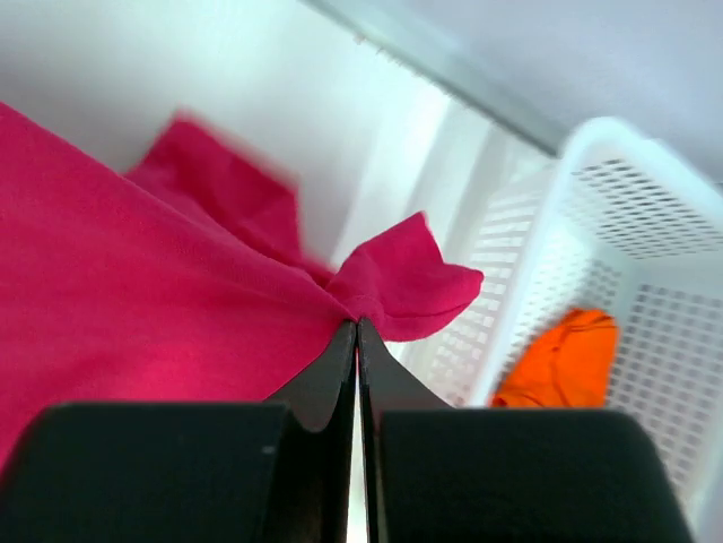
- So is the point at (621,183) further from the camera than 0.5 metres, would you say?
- No
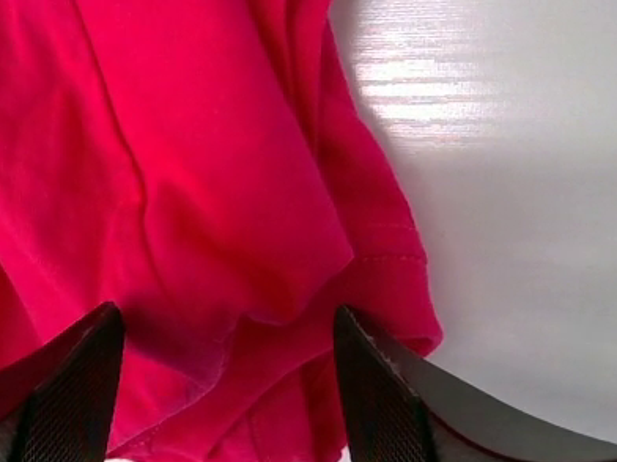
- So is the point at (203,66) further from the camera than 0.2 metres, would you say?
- No
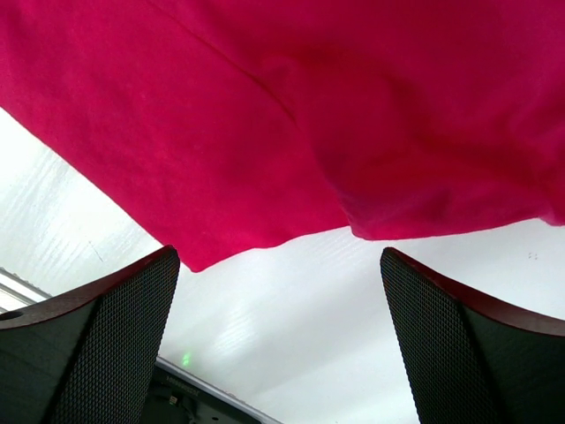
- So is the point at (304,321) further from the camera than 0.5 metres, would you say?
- No
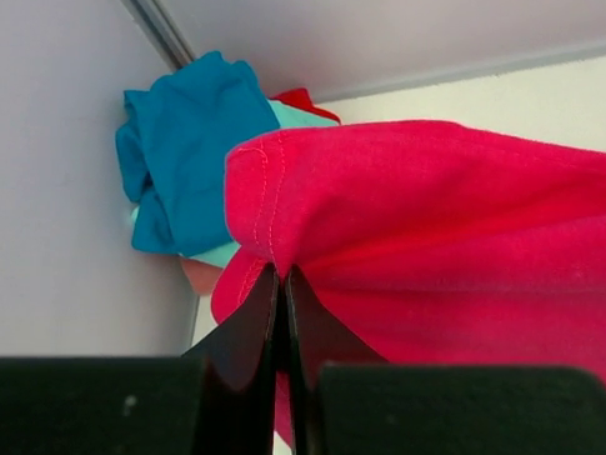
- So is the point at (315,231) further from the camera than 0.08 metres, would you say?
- Yes
